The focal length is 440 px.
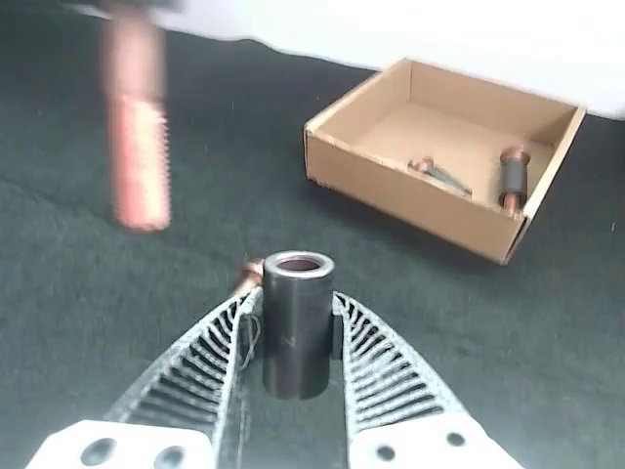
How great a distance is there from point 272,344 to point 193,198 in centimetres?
22.9

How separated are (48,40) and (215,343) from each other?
0.59m

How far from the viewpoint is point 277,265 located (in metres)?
0.12

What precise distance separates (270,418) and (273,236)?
12.2 centimetres

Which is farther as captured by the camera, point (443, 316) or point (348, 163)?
point (348, 163)

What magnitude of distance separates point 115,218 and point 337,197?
16.0 centimetres

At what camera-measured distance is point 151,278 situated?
0.28 meters

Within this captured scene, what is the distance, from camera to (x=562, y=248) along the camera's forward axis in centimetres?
28.2

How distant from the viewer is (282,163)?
1.165 feet

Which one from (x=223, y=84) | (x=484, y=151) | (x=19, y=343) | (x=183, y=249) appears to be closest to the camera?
(x=19, y=343)

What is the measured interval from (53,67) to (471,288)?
1.592ft

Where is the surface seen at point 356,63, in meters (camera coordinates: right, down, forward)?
(0.051, -0.175, 0.470)

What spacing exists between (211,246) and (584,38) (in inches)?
13.85

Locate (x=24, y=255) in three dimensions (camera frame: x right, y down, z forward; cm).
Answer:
(-18.8, 1.8, 29.5)

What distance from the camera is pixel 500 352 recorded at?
0.23 metres

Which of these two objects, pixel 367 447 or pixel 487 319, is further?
pixel 487 319

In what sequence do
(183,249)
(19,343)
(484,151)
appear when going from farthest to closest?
(484,151) → (183,249) → (19,343)

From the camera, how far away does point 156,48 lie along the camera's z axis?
51.9 cm

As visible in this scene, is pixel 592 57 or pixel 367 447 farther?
pixel 592 57

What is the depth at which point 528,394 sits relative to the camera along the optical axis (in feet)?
0.70

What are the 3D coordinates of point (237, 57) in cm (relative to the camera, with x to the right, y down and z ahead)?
(-7.8, -18.9, 49.3)

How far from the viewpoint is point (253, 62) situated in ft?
1.59

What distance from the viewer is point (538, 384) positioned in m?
0.22
